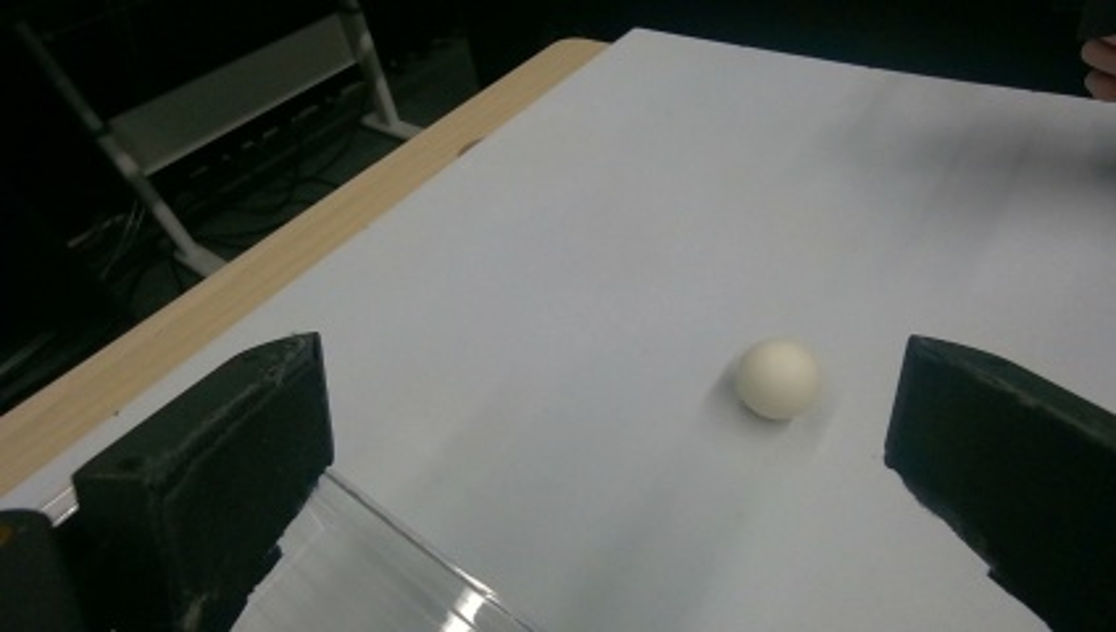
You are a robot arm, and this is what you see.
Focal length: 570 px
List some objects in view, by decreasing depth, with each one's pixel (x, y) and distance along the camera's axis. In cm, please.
1. white metal stand: [169, 127], 148.8 cm
2. white ball: [780, 380], 26.9 cm
3. clear plastic container: [346, 564], 26.8 cm

